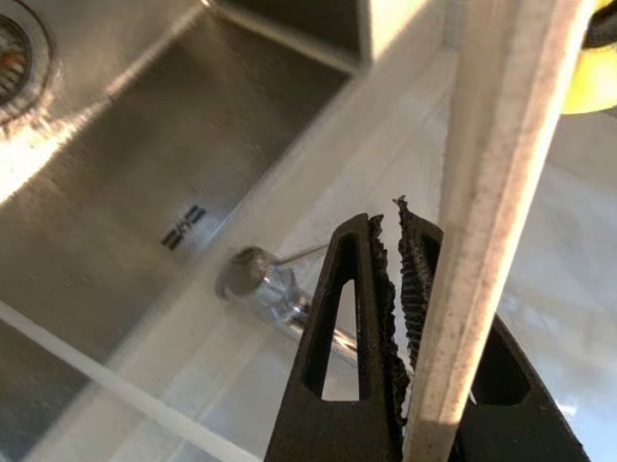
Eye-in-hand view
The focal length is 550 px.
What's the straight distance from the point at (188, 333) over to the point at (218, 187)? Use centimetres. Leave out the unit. 14.9
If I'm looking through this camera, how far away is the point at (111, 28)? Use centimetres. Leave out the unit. 58.8
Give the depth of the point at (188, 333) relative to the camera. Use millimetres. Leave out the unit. 560
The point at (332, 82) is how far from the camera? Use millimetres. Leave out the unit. 618
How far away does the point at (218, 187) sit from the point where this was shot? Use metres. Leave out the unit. 0.563
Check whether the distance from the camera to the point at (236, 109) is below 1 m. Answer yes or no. yes
